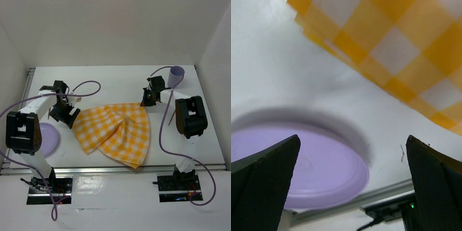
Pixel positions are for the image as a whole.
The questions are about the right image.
- is the camera less than 51 cm away from the lilac plate at x=323, y=166
True or false?
- True
- How far is the spot at pixel x=422, y=118 from where the picture was taken?
- 21.1 cm
- Tell me the distance from the viewpoint to the spot at pixel x=385, y=160.
- 26.9 cm
- How far into the scene is the spot at pixel x=361, y=21, counting from the camera?
- 14.1 cm
- Compute the norm of the vector from the spot at pixel x=361, y=21 to the lilac plate at x=323, y=166.
- 20.2 cm
- Give me the range from the camera to the spot at pixel x=429, y=192.
- 9.7 cm
- Using depth, how far is the spot at pixel x=429, y=192 from the spot at pixel x=385, y=160?
- 17.4 cm
- I'd like the distance from the camera to the spot at pixel x=285, y=34.
- 15.1 cm
